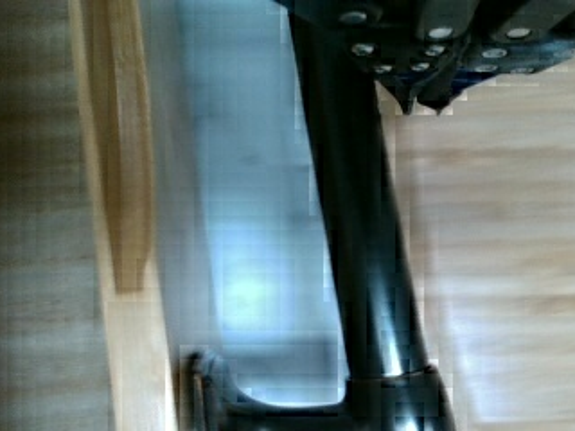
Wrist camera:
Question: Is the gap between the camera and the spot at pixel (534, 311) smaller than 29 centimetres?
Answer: yes

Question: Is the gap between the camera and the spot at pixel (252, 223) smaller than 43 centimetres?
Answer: yes

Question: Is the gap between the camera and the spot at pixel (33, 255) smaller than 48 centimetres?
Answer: yes

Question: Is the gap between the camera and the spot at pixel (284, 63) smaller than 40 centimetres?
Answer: yes

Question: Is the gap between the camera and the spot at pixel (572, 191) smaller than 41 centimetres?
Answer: yes

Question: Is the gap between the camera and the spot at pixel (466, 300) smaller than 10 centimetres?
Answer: no

